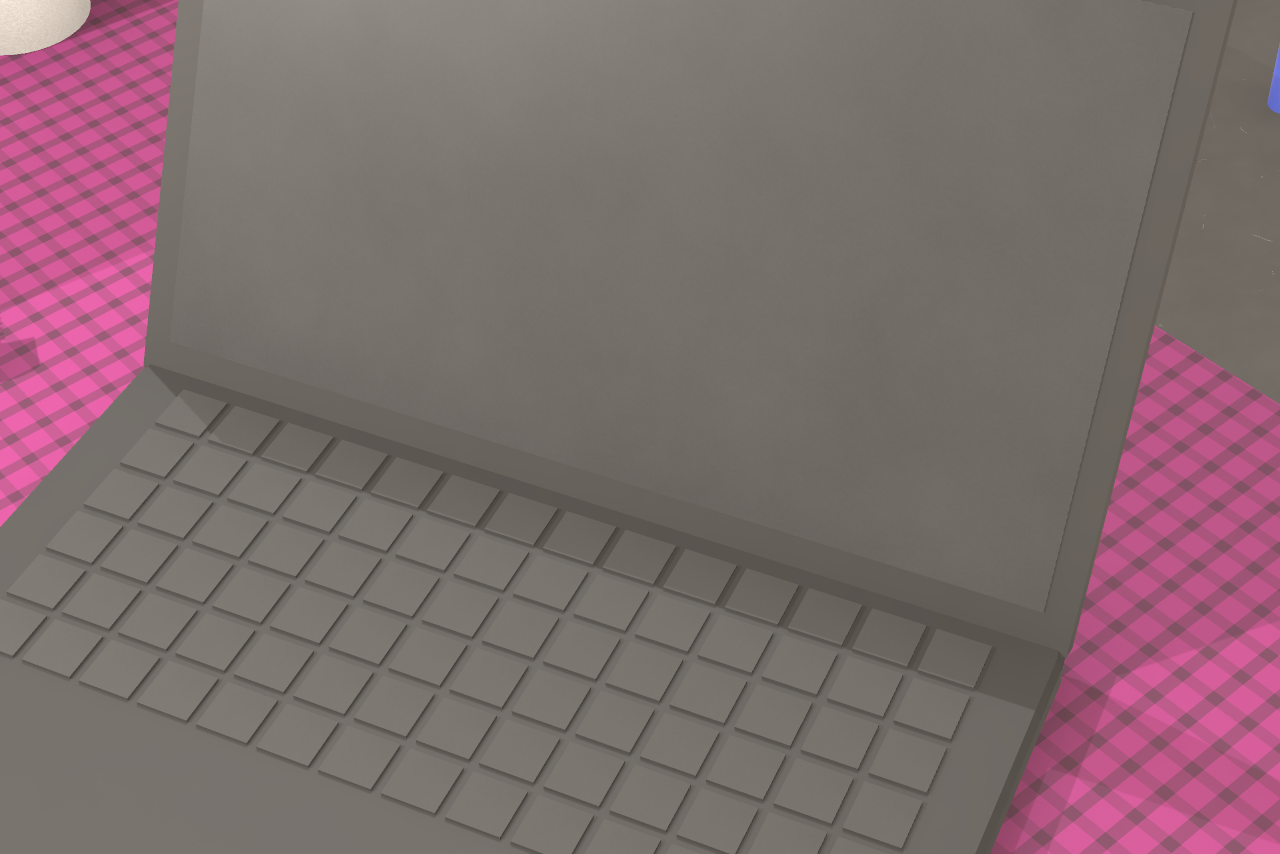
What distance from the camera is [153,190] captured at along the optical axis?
792 millimetres

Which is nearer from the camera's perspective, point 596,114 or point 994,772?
point 994,772

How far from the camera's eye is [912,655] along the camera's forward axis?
0.61 m

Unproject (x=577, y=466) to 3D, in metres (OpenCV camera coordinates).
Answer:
(-0.018, 0.012, 0.658)

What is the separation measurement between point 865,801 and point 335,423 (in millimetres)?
210

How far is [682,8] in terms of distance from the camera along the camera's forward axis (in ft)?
2.00

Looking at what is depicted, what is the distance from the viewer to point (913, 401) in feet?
2.01

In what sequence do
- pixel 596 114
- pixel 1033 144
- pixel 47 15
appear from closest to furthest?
pixel 1033 144 < pixel 596 114 < pixel 47 15

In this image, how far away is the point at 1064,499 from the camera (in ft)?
1.98

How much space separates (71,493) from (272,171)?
0.11 m

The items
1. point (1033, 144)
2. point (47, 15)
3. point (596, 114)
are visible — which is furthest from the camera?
point (47, 15)

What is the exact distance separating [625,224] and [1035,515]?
0.14 m

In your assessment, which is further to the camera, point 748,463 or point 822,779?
point 748,463

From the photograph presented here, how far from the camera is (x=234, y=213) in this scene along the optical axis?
26.83 inches

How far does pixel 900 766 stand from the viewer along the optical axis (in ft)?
1.92

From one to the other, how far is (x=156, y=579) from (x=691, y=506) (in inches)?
6.10

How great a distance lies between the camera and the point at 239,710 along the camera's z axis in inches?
23.82

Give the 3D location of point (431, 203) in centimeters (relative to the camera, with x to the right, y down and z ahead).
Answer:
(-6.1, -6.5, 65.4)

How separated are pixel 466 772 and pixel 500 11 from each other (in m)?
0.21

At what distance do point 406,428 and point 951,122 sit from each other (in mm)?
194

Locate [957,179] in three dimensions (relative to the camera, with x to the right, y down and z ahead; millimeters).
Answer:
(84, -65, 592)

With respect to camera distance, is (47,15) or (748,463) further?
(47,15)

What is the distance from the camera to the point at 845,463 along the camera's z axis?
625 mm
